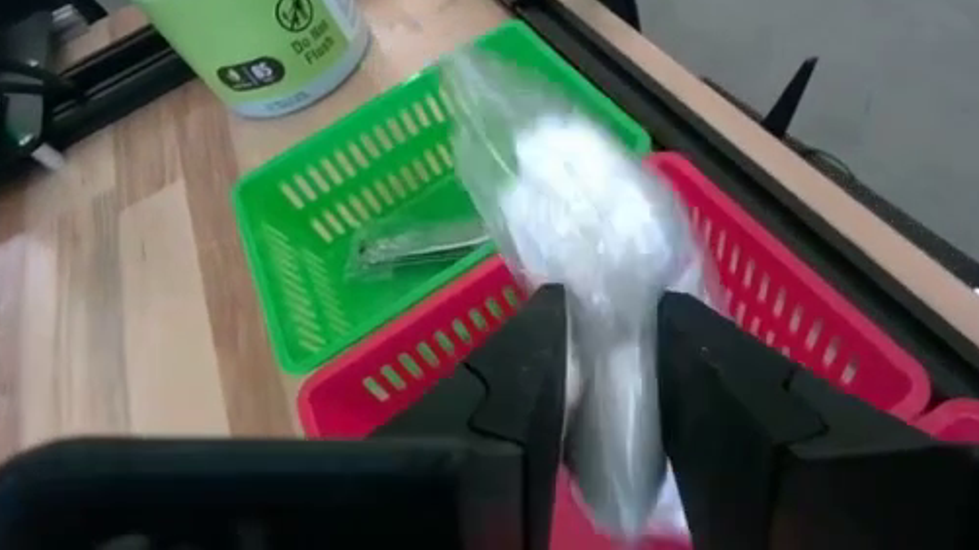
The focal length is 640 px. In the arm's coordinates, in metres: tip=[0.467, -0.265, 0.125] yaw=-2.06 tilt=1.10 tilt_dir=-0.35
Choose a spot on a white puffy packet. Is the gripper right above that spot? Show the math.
White puffy packet: pixel (578, 248)
Where the gripper would land: (609, 307)
Error right in the picture ~ -0.004 m
Error up in the picture ~ 0.008 m
Picture right, in the arm's axes = (cos(yaw), sin(yaw)) = (cos(-2.06), sin(-2.06)) = (-0.470, -0.883)
Picture up, in the arm's axes = (-sin(yaw), cos(yaw)) = (0.883, -0.470)
Move = error right * picture right + error up * picture up = -0.004 * (-0.470, -0.883) + 0.008 * (0.883, -0.470) = (0.009, 0.000) m
Target = tip + move = (0.467, -0.265) + (0.009, 0.000) = (0.476, -0.265) m
Length of the move = sqrt(0.009**2 + 0.000**2) = 0.009 m
Lined up (within 0.02 m)? 0.009 < 0.02, so yes
